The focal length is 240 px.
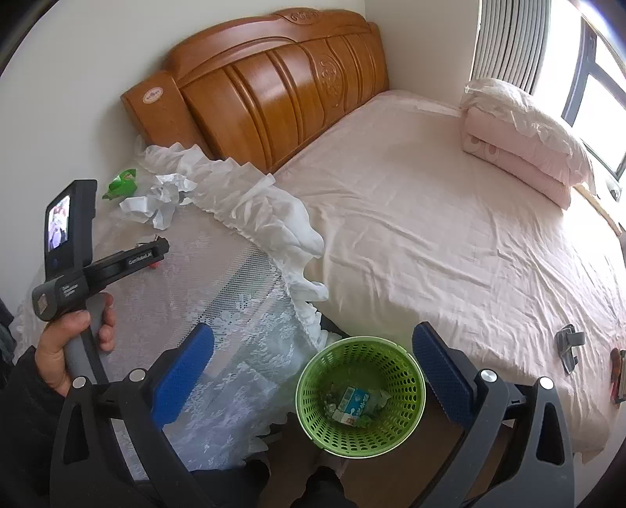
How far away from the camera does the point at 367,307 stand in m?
0.564

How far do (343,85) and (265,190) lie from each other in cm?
95.4

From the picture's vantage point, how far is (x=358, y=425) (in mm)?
519

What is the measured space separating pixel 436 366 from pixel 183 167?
462 mm

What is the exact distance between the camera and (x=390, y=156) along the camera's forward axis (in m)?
0.851

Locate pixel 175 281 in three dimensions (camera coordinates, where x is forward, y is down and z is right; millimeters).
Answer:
(265, 30, -170)

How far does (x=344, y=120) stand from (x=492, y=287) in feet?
3.117

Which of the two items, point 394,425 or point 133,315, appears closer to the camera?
point 133,315

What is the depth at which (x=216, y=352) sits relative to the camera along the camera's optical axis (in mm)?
245

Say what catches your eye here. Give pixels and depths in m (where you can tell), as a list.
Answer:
- small grey clip (569, 344)
- wooden headboard (273, 90): 0.659 m
- green basket (313, 402)

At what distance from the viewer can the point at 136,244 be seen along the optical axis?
0.311 metres

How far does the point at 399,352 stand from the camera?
458 mm

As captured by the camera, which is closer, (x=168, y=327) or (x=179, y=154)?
(x=168, y=327)

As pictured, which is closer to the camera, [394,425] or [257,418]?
[394,425]

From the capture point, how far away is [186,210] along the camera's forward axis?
333 millimetres

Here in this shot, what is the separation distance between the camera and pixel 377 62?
1048 millimetres

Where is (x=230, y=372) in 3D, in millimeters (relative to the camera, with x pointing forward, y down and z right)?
(285, 154, -111)

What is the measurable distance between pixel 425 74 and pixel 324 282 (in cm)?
151.2
